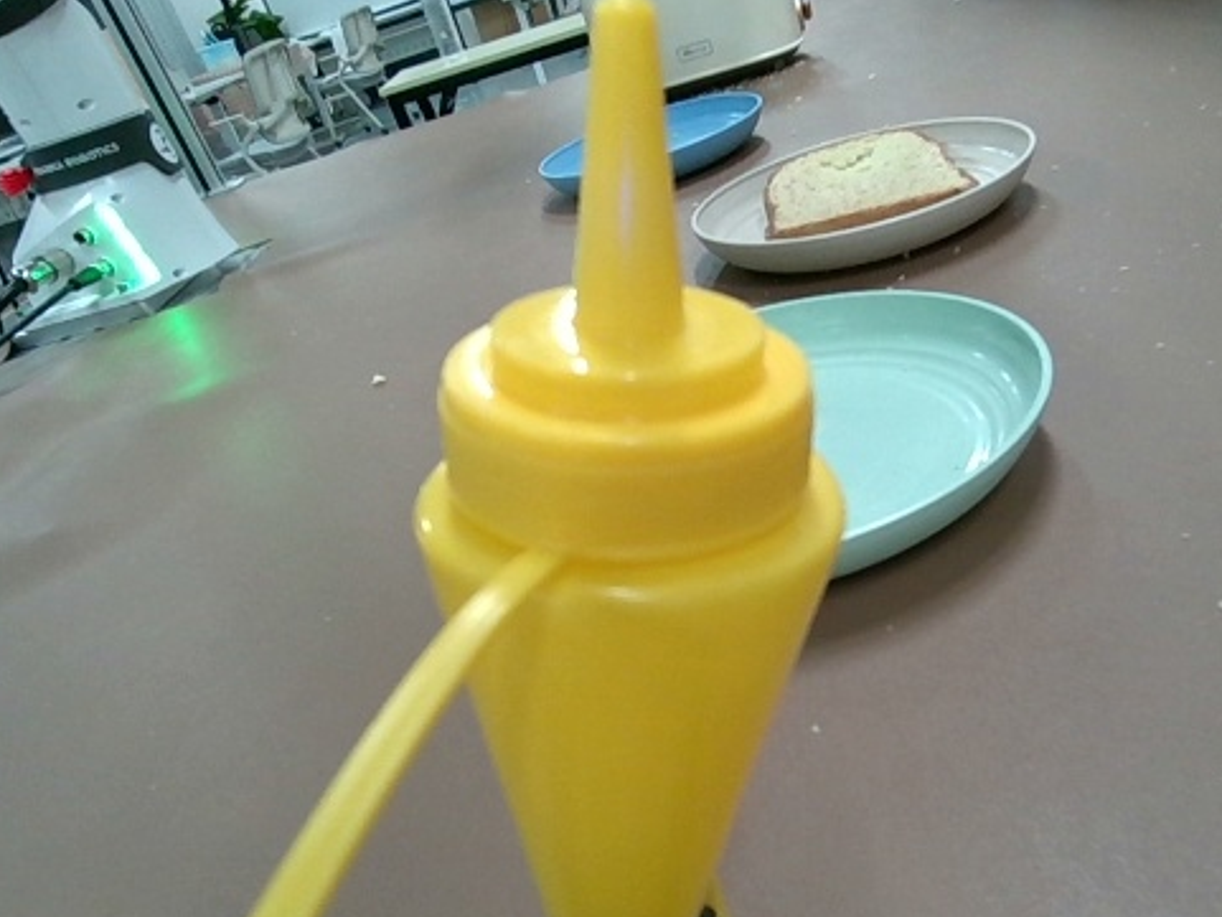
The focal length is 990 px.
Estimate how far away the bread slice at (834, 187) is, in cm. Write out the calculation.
Physical size ≈ 10.9 cm
Opposite edges: (765, 208), (948, 155)
Apparent size = sqrt((948 - 765)^2 + (208 - 155)^2) = 191 px
Depth = focal length * physical size / apparent size = 990 * 10.9 / 191 = 56.5 cm
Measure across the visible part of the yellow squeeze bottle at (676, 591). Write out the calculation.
Physical size ≈ 3.0 cm
Opposite edges: (504, 631), (834, 555)
Apparent size = sqrt((834 - 504)^2 + (631 - 555)^2) = 339 px
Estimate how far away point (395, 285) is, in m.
0.750
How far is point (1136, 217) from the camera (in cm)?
48.0
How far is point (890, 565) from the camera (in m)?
0.305
